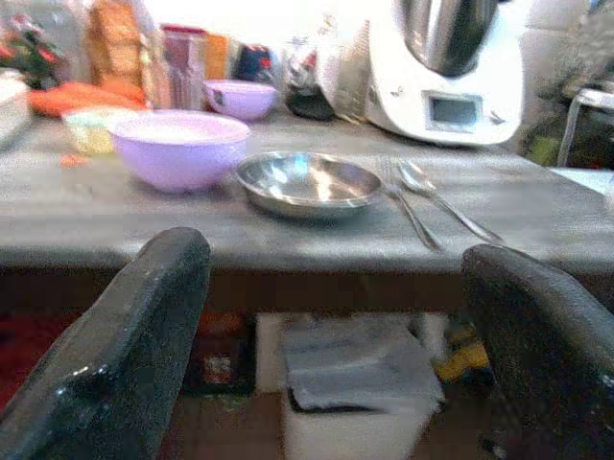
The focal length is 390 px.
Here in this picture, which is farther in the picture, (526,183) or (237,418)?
(237,418)

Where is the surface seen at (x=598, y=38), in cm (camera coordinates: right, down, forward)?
(60.9, -40.6, 82.1)

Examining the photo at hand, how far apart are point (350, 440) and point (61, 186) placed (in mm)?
776

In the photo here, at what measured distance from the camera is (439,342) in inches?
38.05

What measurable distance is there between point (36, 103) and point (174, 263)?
28.28 inches

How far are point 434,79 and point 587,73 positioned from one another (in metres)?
0.372

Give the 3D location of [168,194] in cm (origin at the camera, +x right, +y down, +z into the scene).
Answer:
(-14.9, -3.8, 40.7)

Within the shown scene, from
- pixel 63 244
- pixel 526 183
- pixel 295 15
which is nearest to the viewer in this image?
pixel 63 244

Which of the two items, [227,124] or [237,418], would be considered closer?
[227,124]

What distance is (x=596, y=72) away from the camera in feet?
2.684

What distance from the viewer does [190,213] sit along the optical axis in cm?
37.4

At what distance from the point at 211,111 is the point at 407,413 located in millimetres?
745

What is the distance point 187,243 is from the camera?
89 millimetres

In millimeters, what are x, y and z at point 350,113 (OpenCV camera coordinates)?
(95, -276, 922)

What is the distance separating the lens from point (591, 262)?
374 millimetres

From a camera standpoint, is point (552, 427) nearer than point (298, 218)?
Yes

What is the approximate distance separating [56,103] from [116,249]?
466 mm

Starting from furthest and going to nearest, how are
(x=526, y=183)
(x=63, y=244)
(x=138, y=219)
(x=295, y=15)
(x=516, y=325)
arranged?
(x=295, y=15) > (x=526, y=183) > (x=138, y=219) > (x=63, y=244) > (x=516, y=325)

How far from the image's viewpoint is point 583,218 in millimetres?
466

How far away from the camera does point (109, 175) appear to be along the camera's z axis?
439 mm

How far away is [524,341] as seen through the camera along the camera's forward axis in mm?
75

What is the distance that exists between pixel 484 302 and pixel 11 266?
1.144 feet

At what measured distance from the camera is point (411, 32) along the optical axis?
762 millimetres
